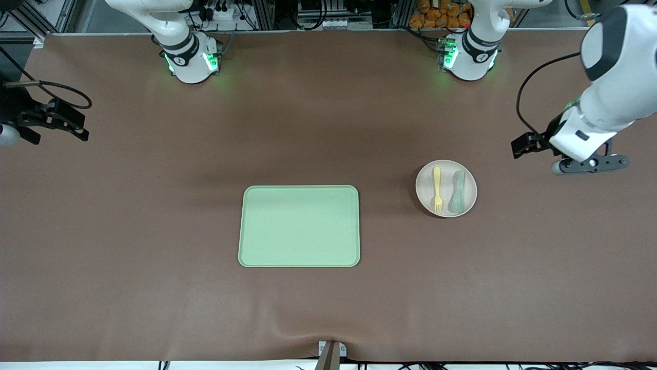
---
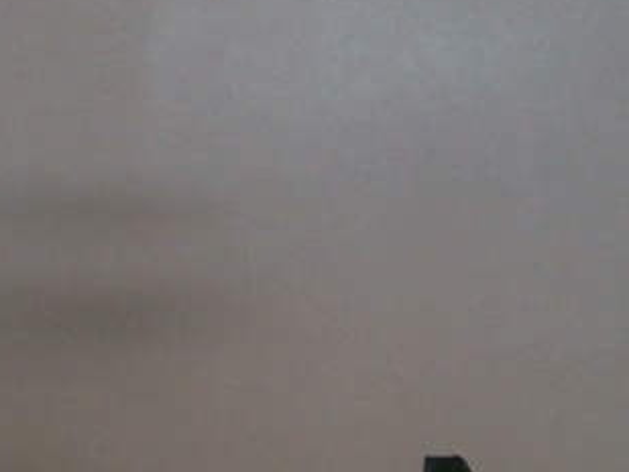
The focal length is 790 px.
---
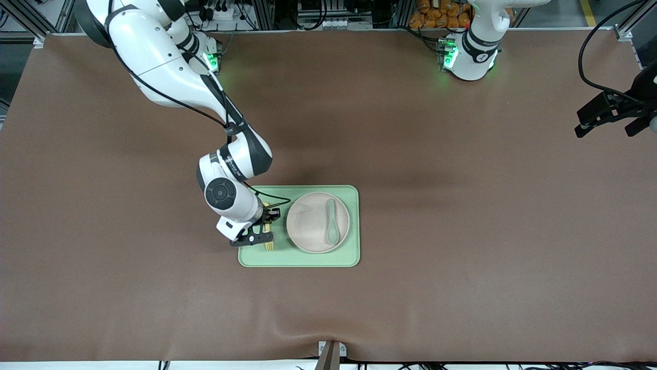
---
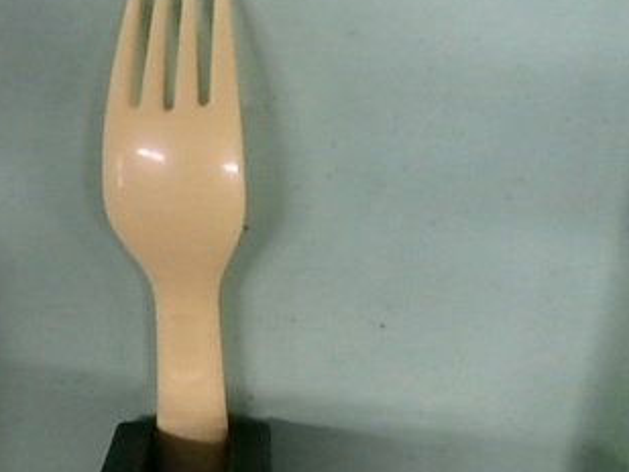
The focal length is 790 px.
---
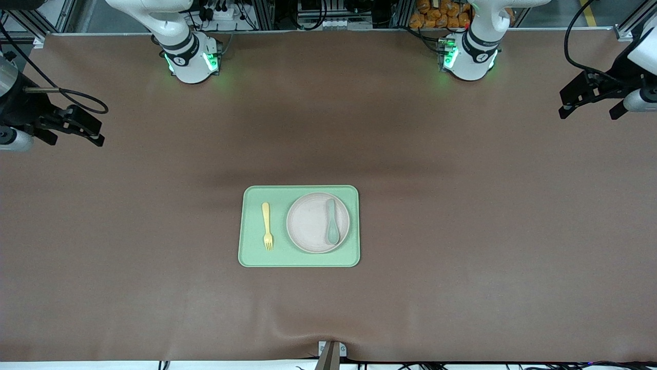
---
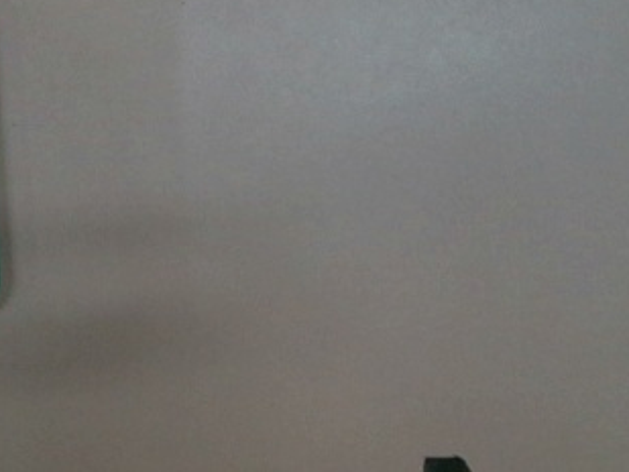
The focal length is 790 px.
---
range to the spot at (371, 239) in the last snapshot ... 63.2 cm
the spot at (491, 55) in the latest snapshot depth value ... 61.6 cm
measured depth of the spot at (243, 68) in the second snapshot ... 60.1 cm
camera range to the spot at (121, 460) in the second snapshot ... 64.7 cm
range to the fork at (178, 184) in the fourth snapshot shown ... 13.2 cm
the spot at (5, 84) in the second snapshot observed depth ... 58.8 cm
